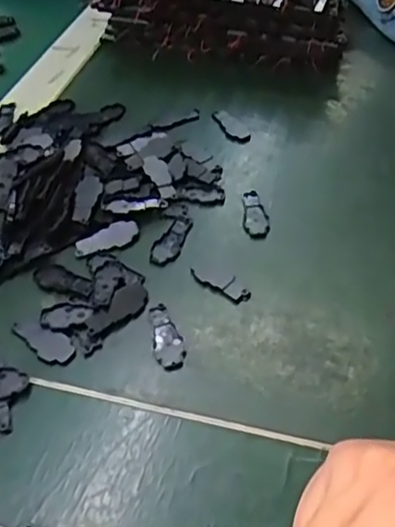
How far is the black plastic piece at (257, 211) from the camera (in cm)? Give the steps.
Opposite edges: (254, 190), (256, 238)
Real size ≈ 3.1 cm
Apparent size = √((256 − 254)² + (238 − 190)²) = 48 px
Focal length ≈ 610 px
Depth = focal length × real size / apparent size = 610 × 3.1 / 48 = 39.4 cm
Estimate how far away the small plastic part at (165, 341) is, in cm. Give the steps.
Opposite edges: (159, 303), (173, 369)
Real size ≈ 3.7 cm
Apparent size = √((173 − 159)² + (369 − 303)²) = 67 px
Depth = focal length × real size / apparent size = 610 × 3.7 / 67 = 33.7 cm
